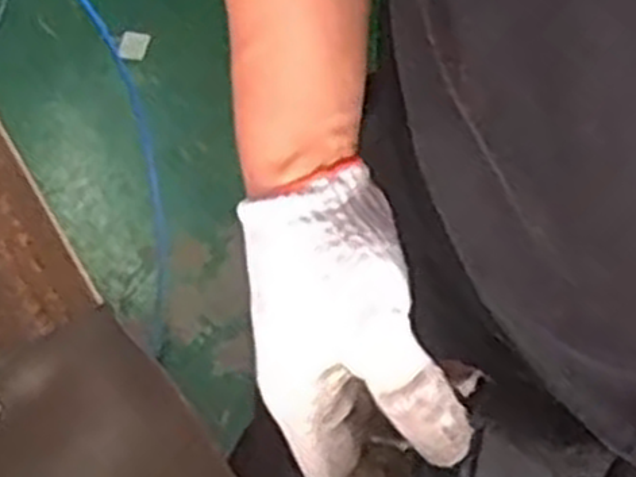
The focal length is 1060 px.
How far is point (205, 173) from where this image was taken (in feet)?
5.757

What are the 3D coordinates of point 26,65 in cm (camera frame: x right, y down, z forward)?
(-52.8, -31.2, 185.0)

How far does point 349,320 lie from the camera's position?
44.9cm

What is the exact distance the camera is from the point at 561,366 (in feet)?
1.429

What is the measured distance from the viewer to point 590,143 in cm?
32.4

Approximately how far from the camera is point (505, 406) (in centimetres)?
50.5

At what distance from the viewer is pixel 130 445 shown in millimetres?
615

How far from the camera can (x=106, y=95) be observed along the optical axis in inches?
72.36

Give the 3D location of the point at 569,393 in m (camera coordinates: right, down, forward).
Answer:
(0.097, 0.060, 0.443)

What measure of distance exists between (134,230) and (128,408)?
1038mm

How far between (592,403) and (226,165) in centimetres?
138.3

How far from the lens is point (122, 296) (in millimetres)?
1583

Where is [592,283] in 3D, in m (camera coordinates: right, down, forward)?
(0.090, 0.014, 0.370)

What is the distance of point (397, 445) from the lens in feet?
1.644
